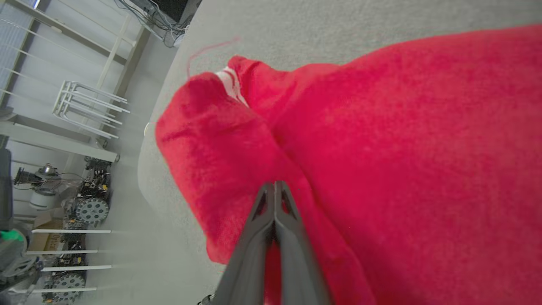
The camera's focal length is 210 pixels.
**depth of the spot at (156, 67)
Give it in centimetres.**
I'd say 179.6 centimetres.

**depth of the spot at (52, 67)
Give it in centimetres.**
I'd say 176.2 centimetres.

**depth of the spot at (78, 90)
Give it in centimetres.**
I'd say 165.5 centimetres.

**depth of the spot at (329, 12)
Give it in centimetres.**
I'd say 16.7 centimetres.

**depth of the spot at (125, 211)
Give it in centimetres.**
I'd say 157.1 centimetres.

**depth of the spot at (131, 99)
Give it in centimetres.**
I'd say 201.7 centimetres.

